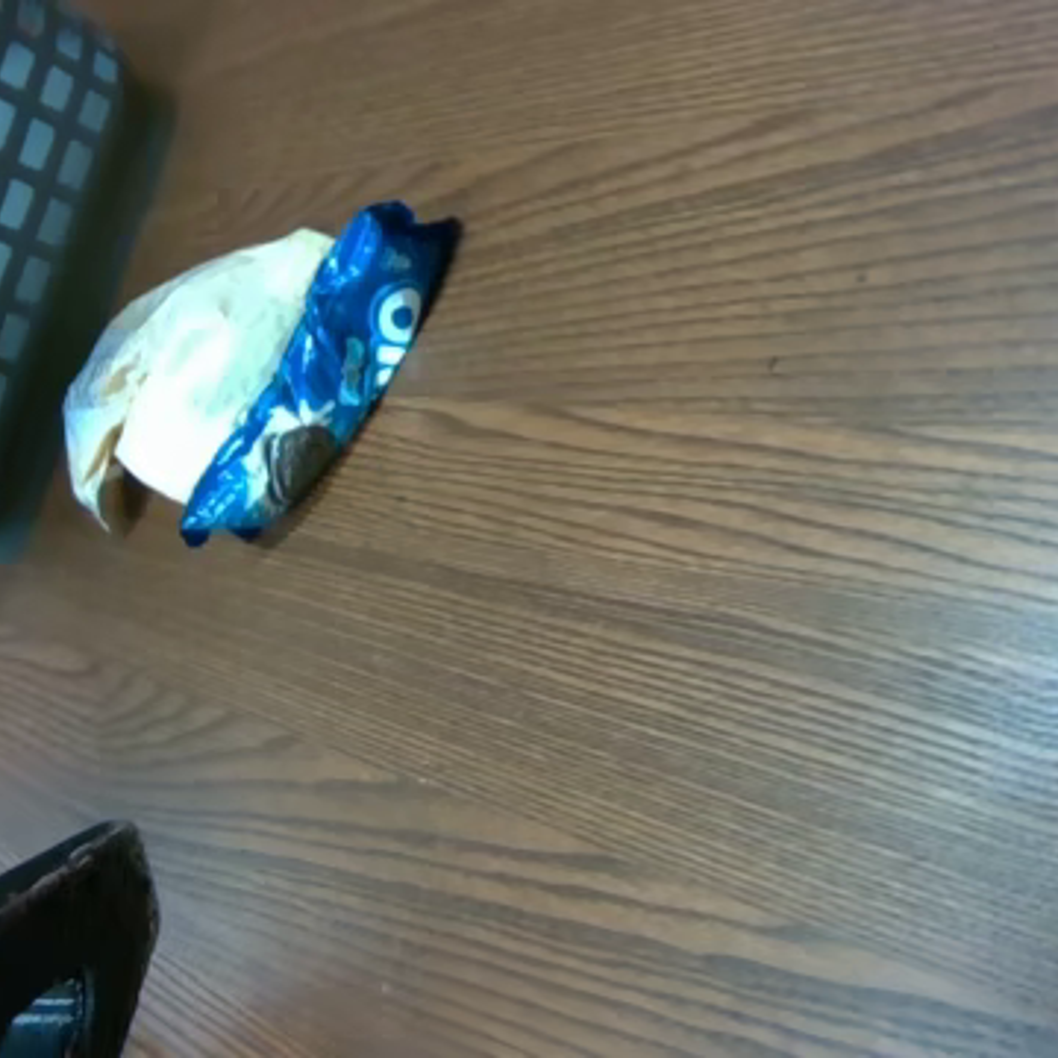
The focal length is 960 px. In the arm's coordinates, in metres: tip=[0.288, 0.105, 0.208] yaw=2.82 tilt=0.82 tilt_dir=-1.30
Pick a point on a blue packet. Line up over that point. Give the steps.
Blue packet: pixel (377, 274)
Going straight down, the gripper lands at: (997, 789)
Gap right in the picture ≈ -0.237 m
Gap up in the picture ≈ 0.213 m
Picture right, in the arm's axes = (cos(yaw), sin(yaw)) = (cos(2.82), sin(2.82)) = (-0.949, 0.316)
Picture up, in the arm's axes = (-sin(yaw), cos(yaw)) = (-0.316, -0.949)
Move = gap right * picture right + gap up * picture up = -0.237 * (-0.949, 0.316) + 0.213 * (-0.316, -0.949) = (0.158, -0.277) m
New position = tip + move = (0.288, 0.105) + (0.158, -0.277) = (0.446, -0.172) m
Length of the move = sqrt(0.158^2 + (-0.277)^2) = 0.319 m
Lined up before the move (within 0.02 m)? 0.319 >= 0.02, so no
